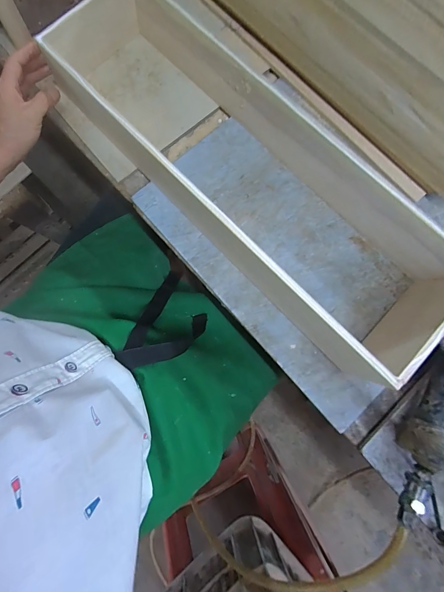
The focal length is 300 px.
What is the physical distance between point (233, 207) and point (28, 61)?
0.329 m

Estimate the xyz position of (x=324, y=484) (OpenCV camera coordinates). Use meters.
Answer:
(0.287, 0.562, 1.112)

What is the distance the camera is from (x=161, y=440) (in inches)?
15.69

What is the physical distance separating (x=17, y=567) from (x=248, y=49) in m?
0.605

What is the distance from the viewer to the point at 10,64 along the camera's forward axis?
0.910 feet

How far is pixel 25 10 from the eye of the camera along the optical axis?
0.324m

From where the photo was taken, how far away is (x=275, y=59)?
16.20 inches

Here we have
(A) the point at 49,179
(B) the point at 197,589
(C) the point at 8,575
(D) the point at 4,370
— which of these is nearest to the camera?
(C) the point at 8,575

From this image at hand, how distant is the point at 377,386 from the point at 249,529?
33.0 cm

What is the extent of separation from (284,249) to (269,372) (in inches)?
8.03

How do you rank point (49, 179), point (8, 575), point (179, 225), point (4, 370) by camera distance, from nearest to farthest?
point (8, 575)
point (4, 370)
point (179, 225)
point (49, 179)

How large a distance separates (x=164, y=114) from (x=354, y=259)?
0.337 m

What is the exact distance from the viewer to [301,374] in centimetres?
41.8

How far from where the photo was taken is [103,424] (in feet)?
0.902

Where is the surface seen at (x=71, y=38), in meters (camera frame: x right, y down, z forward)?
(-0.200, -0.342, 0.313)

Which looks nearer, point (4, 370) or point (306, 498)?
point (4, 370)

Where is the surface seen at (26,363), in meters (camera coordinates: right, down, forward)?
(-0.176, 0.057, 0.247)

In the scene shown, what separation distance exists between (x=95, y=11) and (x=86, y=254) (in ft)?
1.124

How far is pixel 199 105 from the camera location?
40.0 cm

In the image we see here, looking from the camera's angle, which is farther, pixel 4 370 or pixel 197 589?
pixel 197 589

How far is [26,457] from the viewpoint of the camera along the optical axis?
0.653 feet

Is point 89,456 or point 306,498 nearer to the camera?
point 89,456

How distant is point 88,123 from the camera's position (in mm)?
374
